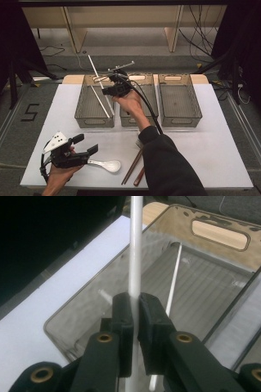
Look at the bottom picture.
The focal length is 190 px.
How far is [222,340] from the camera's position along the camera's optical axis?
240 millimetres

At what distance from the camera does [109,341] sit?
2.58 inches

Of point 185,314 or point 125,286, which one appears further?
point 125,286

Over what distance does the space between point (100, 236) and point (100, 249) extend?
0.131ft

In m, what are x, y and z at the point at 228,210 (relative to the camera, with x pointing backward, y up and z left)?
(-1.372, 0.589, -0.695)

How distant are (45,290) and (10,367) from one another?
148mm

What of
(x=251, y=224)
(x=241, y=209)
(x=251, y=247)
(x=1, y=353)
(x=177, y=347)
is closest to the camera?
(x=177, y=347)

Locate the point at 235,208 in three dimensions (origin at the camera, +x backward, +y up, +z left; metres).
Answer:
(-1.370, 0.605, -0.735)

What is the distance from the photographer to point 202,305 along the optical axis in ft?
0.887

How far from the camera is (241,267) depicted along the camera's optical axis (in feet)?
0.946

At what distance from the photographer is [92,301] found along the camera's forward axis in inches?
10.60

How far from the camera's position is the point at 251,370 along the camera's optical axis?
0.057m

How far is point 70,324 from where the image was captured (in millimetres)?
257

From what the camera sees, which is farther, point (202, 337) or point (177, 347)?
point (202, 337)

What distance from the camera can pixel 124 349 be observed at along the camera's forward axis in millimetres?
72

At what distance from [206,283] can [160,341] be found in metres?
0.240

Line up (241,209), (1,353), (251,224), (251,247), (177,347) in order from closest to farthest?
(177,347) → (251,224) → (251,247) → (1,353) → (241,209)

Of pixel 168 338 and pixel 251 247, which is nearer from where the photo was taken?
pixel 168 338

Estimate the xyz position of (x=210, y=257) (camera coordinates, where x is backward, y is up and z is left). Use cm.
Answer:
(-31.3, 5.9, -13.0)

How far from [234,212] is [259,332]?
4.585ft

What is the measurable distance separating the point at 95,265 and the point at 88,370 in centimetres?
33.0

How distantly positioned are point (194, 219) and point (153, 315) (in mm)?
257

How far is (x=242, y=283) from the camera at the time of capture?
0.276 meters
